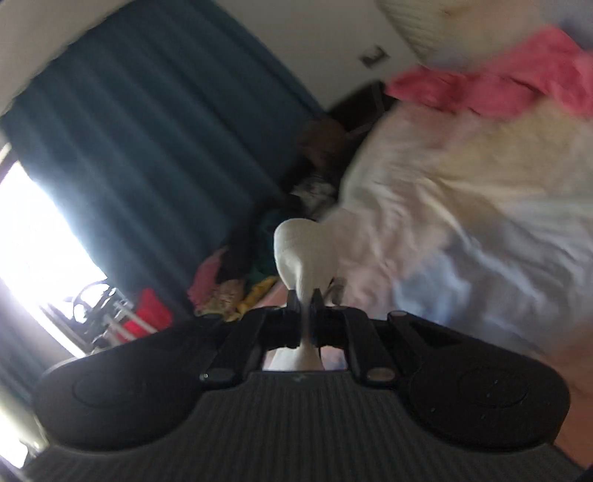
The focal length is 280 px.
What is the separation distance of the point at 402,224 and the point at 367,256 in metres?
0.089

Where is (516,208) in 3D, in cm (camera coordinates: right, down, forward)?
(32.6, -3.3, 32.4)

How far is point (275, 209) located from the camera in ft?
4.406

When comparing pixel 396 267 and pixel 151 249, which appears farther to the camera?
pixel 151 249

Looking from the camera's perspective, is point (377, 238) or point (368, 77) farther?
point (368, 77)

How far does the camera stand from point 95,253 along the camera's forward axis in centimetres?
122.3

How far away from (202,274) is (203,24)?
1.695 m

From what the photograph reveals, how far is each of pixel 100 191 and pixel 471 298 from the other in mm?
1674

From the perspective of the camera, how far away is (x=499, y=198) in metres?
0.361

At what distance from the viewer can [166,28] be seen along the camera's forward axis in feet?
4.363

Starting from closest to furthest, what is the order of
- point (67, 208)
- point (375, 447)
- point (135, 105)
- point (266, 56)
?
point (375, 447) < point (67, 208) < point (135, 105) < point (266, 56)

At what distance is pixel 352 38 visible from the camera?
1242mm

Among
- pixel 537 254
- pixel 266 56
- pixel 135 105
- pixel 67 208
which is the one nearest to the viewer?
pixel 537 254

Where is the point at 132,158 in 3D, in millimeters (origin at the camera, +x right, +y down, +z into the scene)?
(-962, -408, 1321)

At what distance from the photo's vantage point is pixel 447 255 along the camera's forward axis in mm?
359

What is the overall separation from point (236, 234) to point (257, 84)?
1.025 m

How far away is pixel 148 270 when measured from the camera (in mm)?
1352

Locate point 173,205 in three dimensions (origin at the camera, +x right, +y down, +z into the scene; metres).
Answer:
(-0.726, -0.137, 1.441)

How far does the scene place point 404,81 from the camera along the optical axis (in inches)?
26.12

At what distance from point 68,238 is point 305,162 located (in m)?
1.656

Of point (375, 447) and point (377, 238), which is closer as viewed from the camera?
point (375, 447)

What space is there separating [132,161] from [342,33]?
1.392 m

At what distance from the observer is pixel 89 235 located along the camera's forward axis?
120.8 cm
